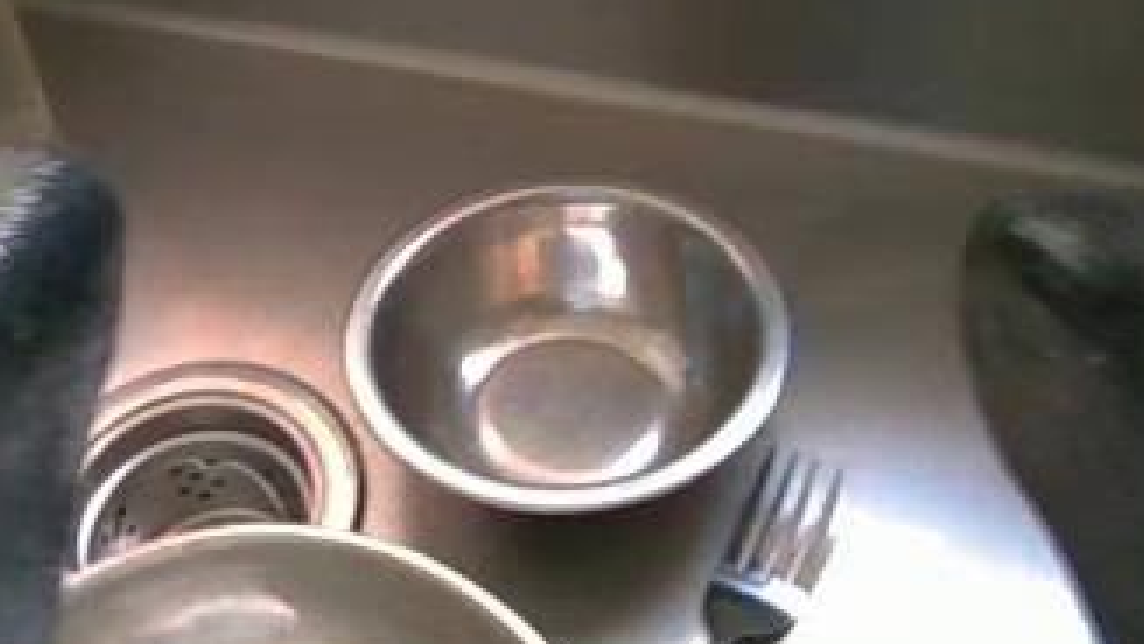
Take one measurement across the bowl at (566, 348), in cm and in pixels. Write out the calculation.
True span ≈ 12.3 cm
Endpoints: (348, 348), (785, 348)
Span in the image = 785 - 348 = 437 px
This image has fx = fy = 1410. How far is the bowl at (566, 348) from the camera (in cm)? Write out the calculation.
Distance from the camera = focal length × true span / span in the image = 1410 × 12.3 / 437 = 39.7 cm
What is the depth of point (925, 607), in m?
0.362
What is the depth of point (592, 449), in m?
0.408
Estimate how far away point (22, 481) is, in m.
0.075
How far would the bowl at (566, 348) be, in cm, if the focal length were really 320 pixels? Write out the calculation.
Distance from the camera = focal length × true span / span in the image = 320 × 12.3 / 437 = 9.0 cm
